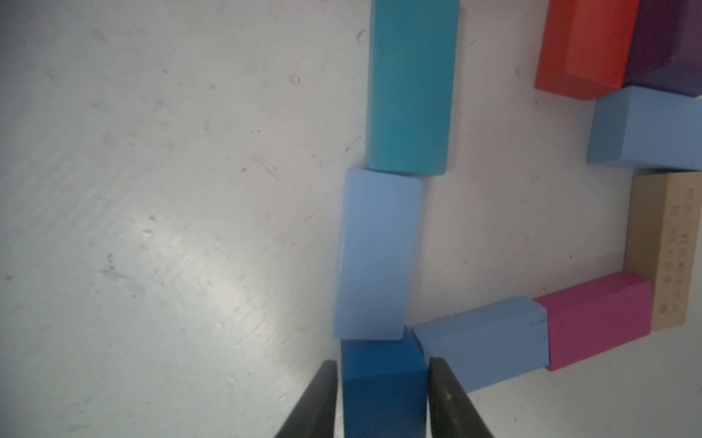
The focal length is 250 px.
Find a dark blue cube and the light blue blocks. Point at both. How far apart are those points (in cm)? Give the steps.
Dark blue cube: at (380, 383), depth ≈ 7.8 cm
Light blue blocks: at (375, 254), depth ≈ 8.8 cm
Gap in the image plane ≈ 3.7 cm
Depth gap = 8.8 - 7.8 = 1.0 cm
Total distance = sqrt(gap in the image plane^2 + depth gap^2) = sqrt(3.7^2 + 1.0^2) = 3.8 cm
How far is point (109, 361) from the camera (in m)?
0.09
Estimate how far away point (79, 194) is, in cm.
8.0
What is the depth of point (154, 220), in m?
0.09
